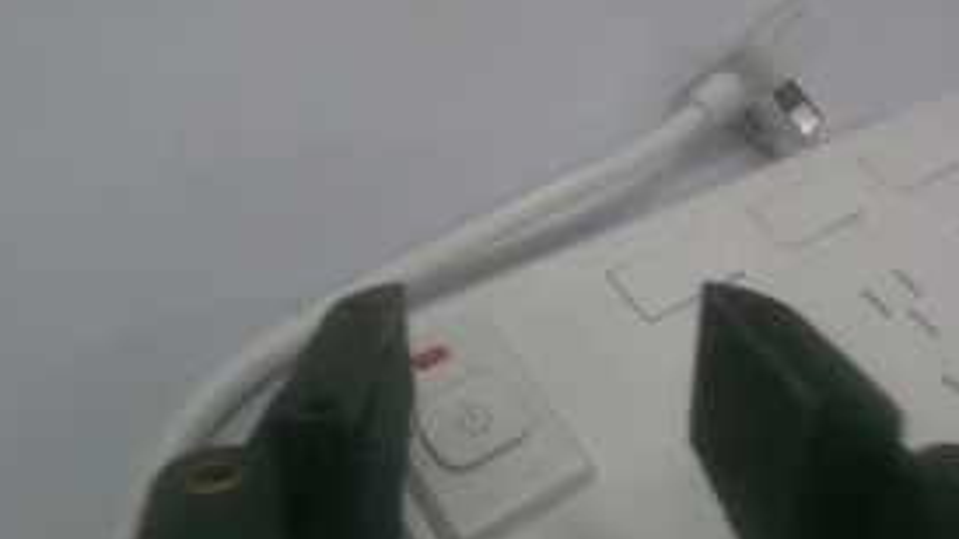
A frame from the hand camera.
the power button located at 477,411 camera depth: 13.0 cm.
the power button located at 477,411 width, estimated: 1.4 cm.
